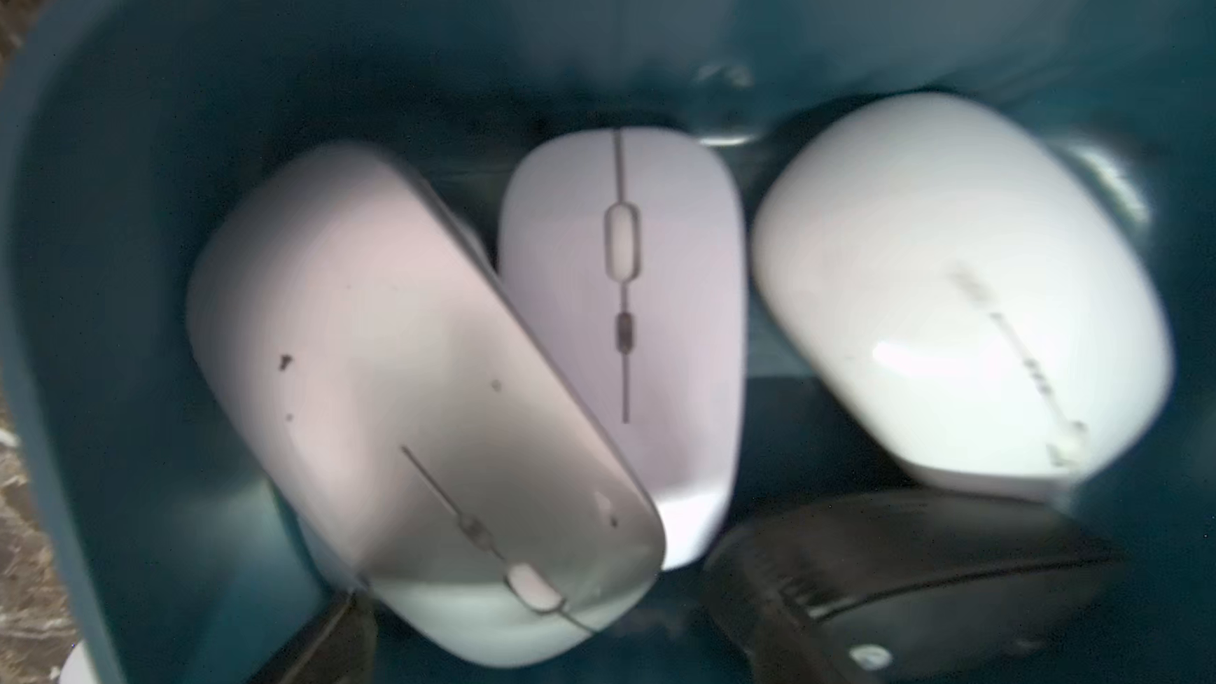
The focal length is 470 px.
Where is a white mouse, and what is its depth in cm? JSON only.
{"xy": [942, 309], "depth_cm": 9.5}
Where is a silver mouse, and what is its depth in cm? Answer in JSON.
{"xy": [376, 369], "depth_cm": 8.1}
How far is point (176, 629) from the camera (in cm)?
9.2
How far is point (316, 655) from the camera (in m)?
0.074
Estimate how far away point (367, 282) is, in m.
0.079
